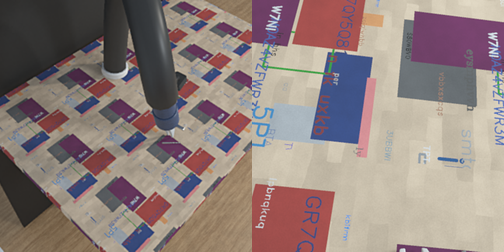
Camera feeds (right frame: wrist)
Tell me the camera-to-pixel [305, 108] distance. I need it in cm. 18.4 centimeters
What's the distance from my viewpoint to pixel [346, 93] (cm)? 18.9 centimeters
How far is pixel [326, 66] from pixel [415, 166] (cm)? 10.9 centimeters
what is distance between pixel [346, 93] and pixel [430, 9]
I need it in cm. 11.5 centimeters
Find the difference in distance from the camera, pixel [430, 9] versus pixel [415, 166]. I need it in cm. 4.4 centimeters
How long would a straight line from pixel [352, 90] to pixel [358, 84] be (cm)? 0.7 centimeters
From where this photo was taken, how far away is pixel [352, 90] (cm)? 19.0 centimeters
